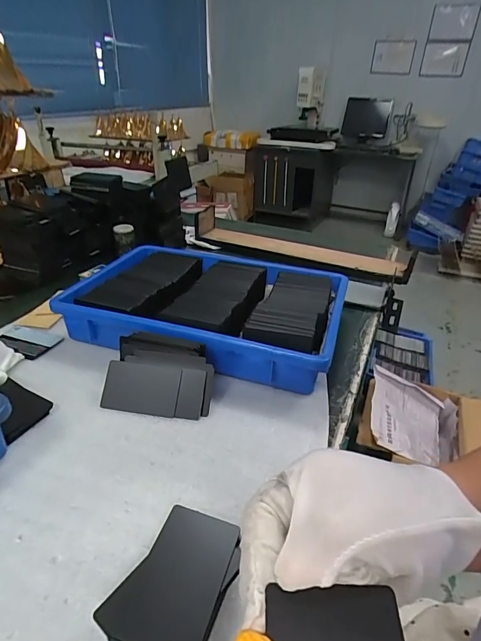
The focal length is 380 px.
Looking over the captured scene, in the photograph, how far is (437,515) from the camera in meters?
0.167

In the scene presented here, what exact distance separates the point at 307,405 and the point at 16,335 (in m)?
0.402

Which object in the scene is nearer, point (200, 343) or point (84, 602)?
point (84, 602)

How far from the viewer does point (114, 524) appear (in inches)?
12.35

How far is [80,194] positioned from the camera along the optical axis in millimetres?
695

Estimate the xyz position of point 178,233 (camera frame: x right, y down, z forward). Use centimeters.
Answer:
(-12.8, -17.9, 78.7)

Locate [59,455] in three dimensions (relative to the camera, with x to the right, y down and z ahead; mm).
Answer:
(-173, 129, 367)

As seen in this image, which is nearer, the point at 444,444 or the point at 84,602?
the point at 84,602

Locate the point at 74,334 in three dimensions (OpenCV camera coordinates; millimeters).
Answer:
(-225, 19, 520)

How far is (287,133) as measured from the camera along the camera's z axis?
261.0cm

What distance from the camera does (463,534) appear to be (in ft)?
0.556

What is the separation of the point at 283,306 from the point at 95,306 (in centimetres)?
24.5

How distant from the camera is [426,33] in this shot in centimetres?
202.4

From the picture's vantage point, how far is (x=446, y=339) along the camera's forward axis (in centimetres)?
182.3

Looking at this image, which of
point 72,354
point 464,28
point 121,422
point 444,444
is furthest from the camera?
point 464,28

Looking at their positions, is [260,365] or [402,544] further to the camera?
[260,365]

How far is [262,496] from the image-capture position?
18.0 centimetres

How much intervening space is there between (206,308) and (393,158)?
8.124 feet

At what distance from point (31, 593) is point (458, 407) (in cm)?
123.5

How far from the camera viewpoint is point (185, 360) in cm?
43.1

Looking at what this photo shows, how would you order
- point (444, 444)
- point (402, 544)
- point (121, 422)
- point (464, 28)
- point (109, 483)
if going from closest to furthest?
point (402, 544) → point (109, 483) → point (121, 422) → point (444, 444) → point (464, 28)

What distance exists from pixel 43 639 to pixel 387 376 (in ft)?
3.817

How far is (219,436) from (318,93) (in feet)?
8.016
